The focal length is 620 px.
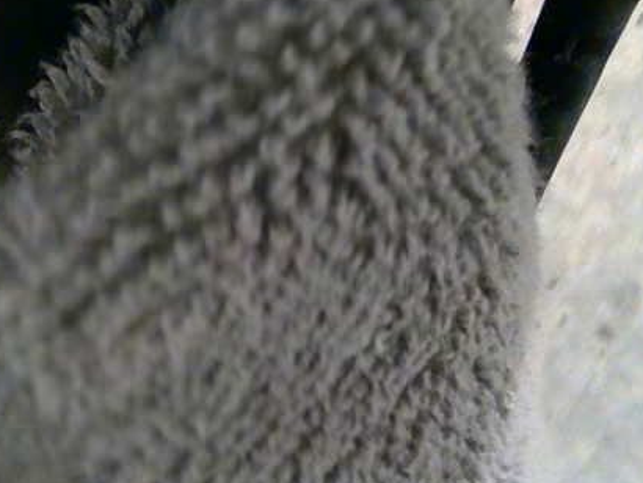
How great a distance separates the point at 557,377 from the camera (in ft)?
1.550

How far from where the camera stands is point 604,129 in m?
0.497

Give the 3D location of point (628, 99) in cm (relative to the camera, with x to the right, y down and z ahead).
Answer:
(24.6, -11.4, 50.0)

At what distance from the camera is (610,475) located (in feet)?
1.514

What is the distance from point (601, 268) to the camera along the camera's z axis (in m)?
0.482

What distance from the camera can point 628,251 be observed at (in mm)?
483

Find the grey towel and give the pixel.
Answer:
(259, 270)

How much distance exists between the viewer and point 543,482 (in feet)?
1.518

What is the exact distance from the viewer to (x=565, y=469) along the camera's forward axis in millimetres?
463

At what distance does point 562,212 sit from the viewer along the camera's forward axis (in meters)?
0.489
